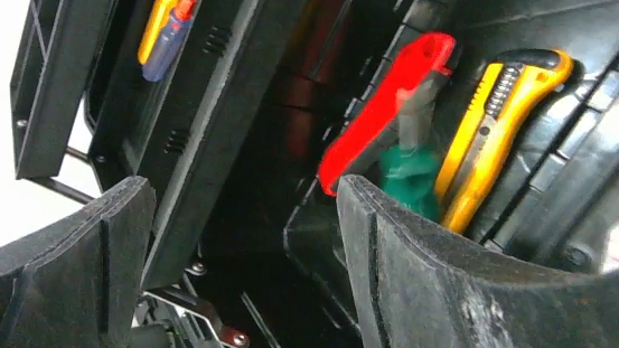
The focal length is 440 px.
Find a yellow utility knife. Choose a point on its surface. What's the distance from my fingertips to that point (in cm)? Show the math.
Where the fingertips would meet: at (245, 187), depth ≈ 14.9 cm
Yellow utility knife: at (496, 132), depth ≈ 24.0 cm
Ahead = object depth - fingertip depth = 24.0 - 14.9 = 9.1 cm
Right of the fingertips ≈ 13.4 cm
Down from the fingertips ≈ -1.8 cm
Distance = √(ahead² + right² + down²) = √(9.1² + 13.4² + (-1.8)²) = 16.3 cm
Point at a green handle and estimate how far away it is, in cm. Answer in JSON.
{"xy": [406, 178], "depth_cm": 27.9}
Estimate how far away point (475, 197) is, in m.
0.248
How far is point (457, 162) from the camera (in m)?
0.260
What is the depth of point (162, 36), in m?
0.289
